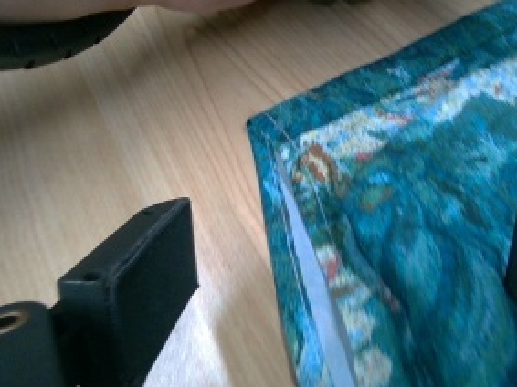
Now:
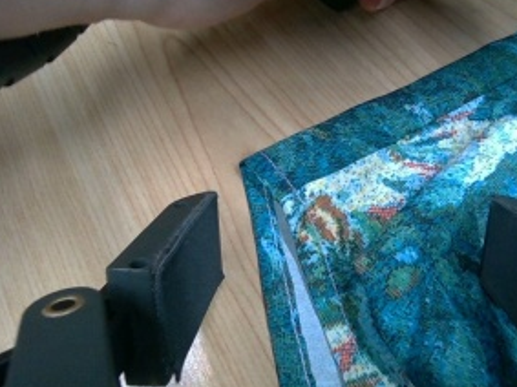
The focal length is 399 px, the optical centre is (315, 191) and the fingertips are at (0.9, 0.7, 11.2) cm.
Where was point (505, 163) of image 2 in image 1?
[470, 104]
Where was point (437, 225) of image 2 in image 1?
[409, 153]
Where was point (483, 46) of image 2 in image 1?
[460, 17]
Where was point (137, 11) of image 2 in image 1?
out of view
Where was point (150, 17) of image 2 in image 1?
out of view
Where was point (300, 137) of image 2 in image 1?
[296, 99]
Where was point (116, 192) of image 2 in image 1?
[145, 149]
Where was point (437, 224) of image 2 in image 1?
[409, 153]
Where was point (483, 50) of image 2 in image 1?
[460, 20]
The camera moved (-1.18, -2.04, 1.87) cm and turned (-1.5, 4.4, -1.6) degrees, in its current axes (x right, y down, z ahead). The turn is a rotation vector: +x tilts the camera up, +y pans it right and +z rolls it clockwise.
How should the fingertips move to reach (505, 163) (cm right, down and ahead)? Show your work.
Same point in image 1: (470, 104)
Lens distortion: small
Without the rotation = (470, 104) rotated by (1.5, -4.4, 1.6) degrees = (439, 99)
Shift in x = 439 - 505 = -66 px
Pixels from centre = 439 - 315 = 124 px
Depth = (focal length * move right - pixels from centre * move ahead) / shift = (399 * (-1.18) - 124 * 1.87) / (-66) = (-470.82 - 231.88) / (-66) = -702.7 / (-66) = 10.6 cm
Right of the camera = (x - centre x) * depth / focal length = (505 - 315) * 10.6 / 399 = 5.0 cm
Down from the camera = (y - centre y) * depth / focal length = (163 - 191) * 10.6 / 399 = -0.7 cm
Offset = (right, down, depth) - fingertips = (5.0, -0.7, 10.6) - (0.9, 0.7, 11.2) = (4.1, -1.4, -0.6) cm
Is that point where the fingertips would close? maybe
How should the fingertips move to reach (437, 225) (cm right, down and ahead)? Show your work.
Same point in image 1: (409, 153)
Lens distortion: small
Without the rotation = (409, 153) rotated by (1.5, -4.4, 1.6) degrees = (379, 145)
Shift in y = 145 - 225 = -80 px
Pixels from centre = 145 - 191 = -46 px
Depth = (focal length * move down - pixels from centre * move ahead) / shift = (399 * (-2.04) - (-46) * 1.87) / (-80) = (-813.96 - (-86.02)) / (-80) = -727.94 / (-80) = 9.1 cm
Right of the camera = (x - centre x) * depth / focal length = (437 - 315) * 9.1 / 399 = 2.8 cm
Down from the camera = (y - centre y) * depth / focal length = (225 - 191) * 9.1 / 399 = 0.8 cm
Offset = (right, down, depth) - fingertips = (2.8, 0.8, 9.1) - (0.9, 0.7, 11.2) = (1.9, 0.1, -2.1) cm
Is that point where the fingertips would close? yes
